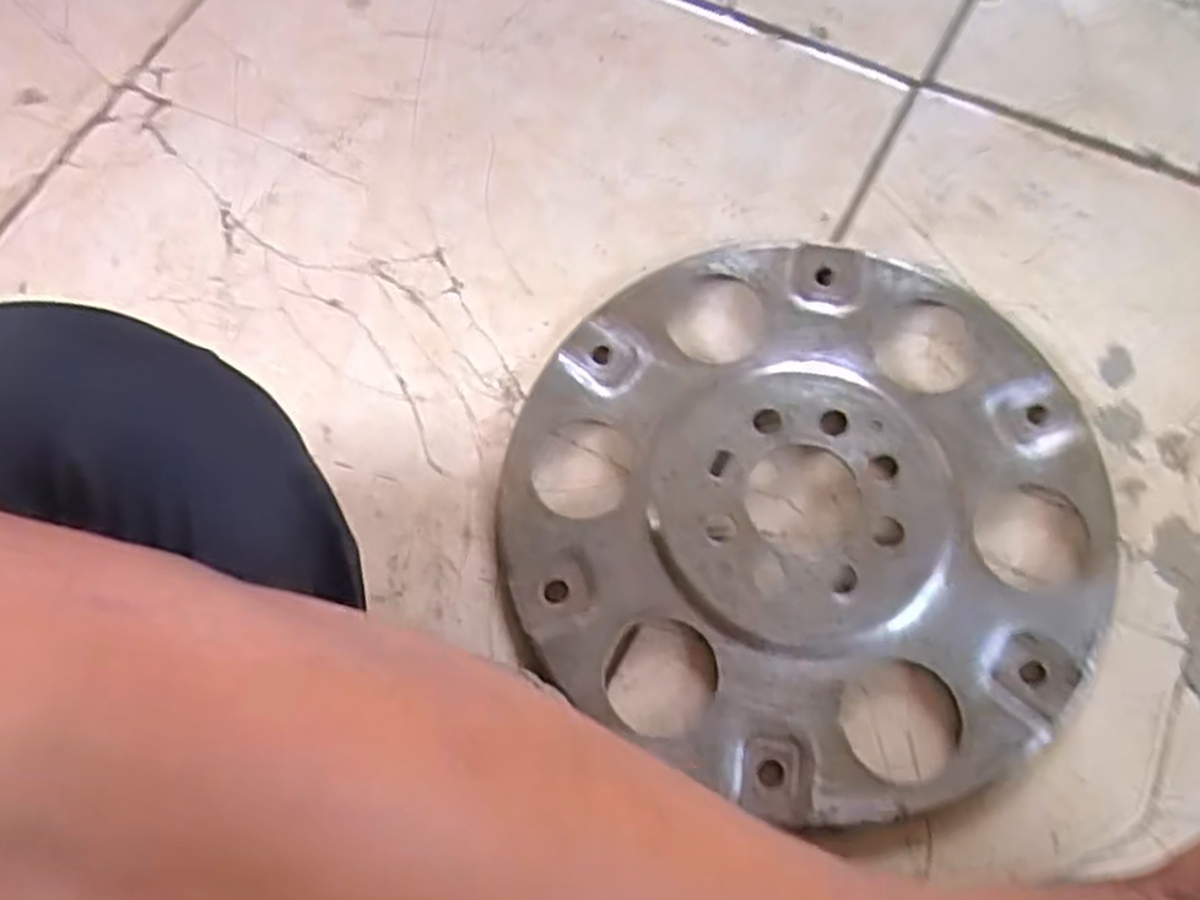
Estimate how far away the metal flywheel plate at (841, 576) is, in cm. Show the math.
Endpoints: (498, 536), (1115, 536)
Physical size: about 27.8 cm
Size in pixels = 1115 - 498 = 617 px
Focal length: about 870 px
Depth = focal length * physical size / size in pixels = 870 * 27.8 / 617 = 39.2 cm
